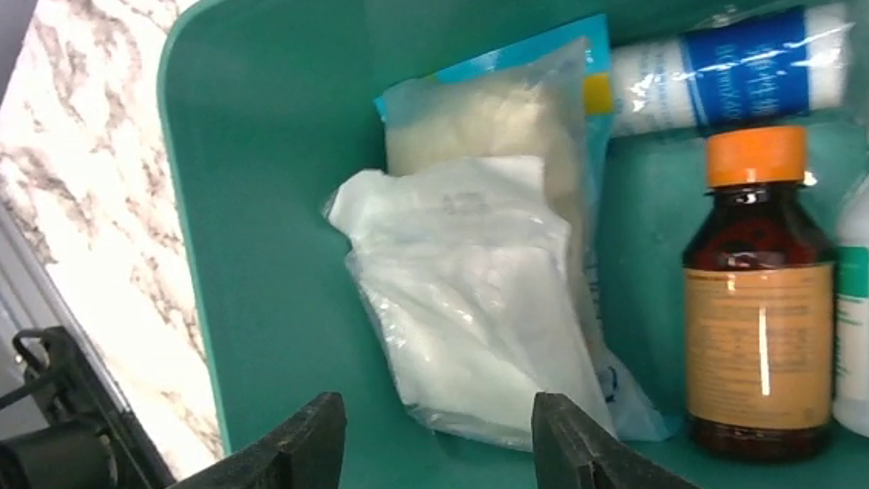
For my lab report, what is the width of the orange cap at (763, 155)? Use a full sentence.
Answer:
To grasp the orange cap at (763, 155), the gripper must open about 1.6 cm.
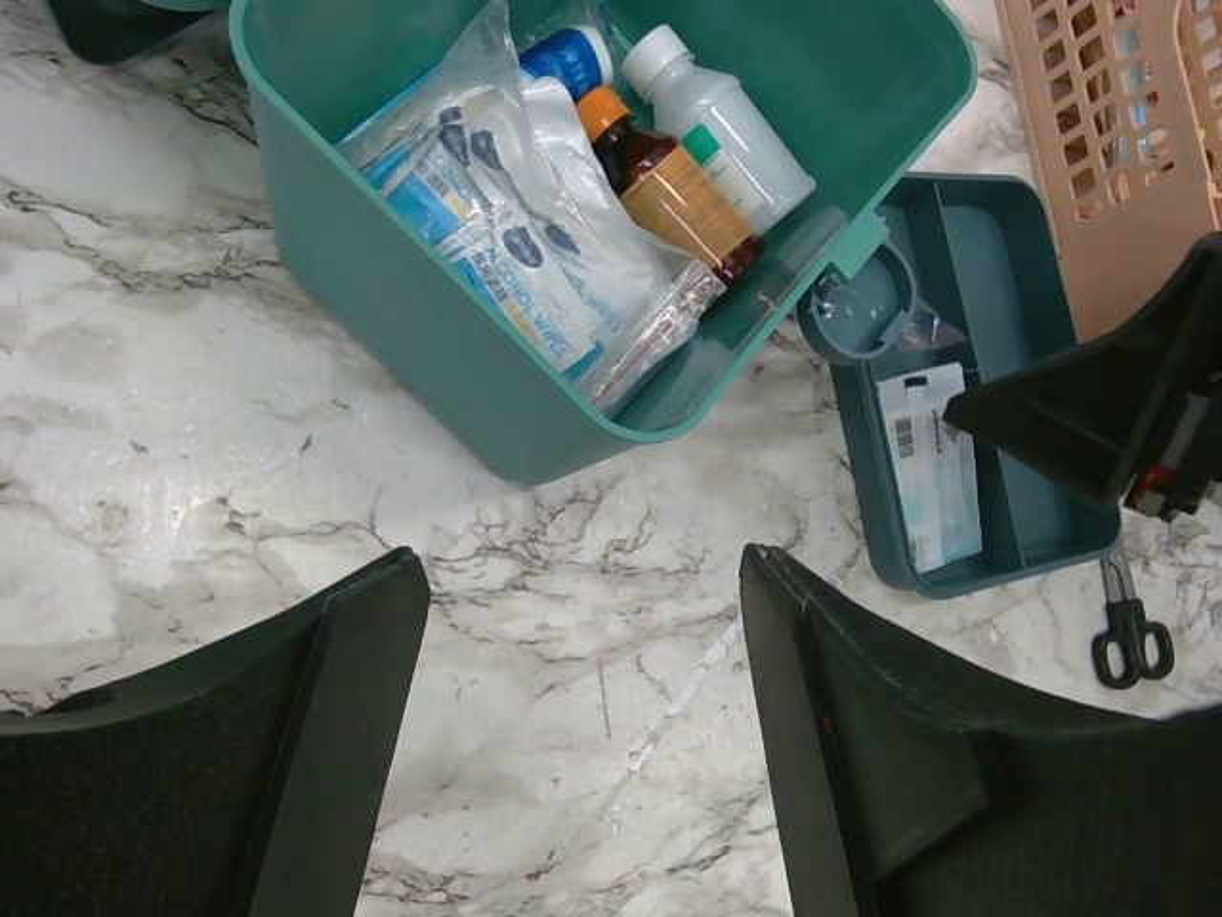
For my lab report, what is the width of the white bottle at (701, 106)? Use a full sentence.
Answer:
To grasp the white bottle at (701, 106), the gripper must open about 3.7 cm.
